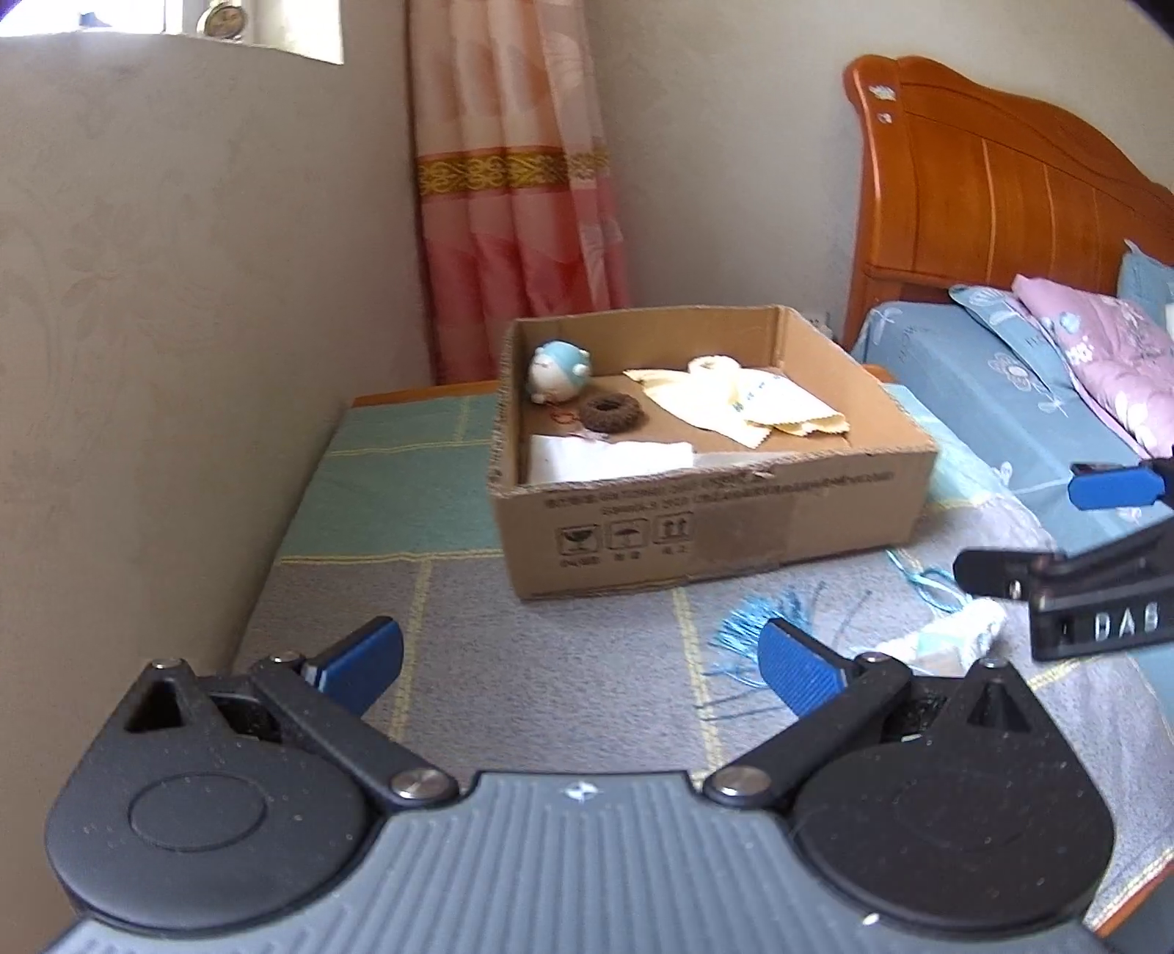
Camera-wise, the shallow cardboard box or the pink curtain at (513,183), which is closer? Answer: The shallow cardboard box
The brown scrunchie or the pale folded cloth at (946,635), farther from camera? Answer: The brown scrunchie
Which is at less depth: the blue-and-white plush ball or the white cloth at (609,459)? Answer: The white cloth
quick check: the yellow cloth at (741,411) or the wooden headboard closer to cam? Answer: The yellow cloth
